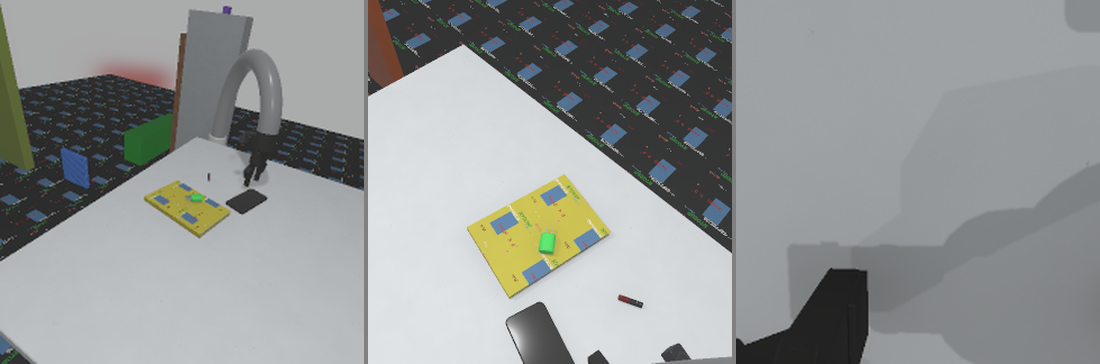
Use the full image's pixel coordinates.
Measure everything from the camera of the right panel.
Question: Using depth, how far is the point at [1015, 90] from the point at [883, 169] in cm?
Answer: Roughly 3.7 cm.

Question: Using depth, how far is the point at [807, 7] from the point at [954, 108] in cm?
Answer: Roughly 4.1 cm.

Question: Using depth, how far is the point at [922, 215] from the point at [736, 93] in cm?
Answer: Roughly 5.4 cm.

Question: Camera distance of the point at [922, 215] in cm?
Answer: Roughly 15.3 cm.

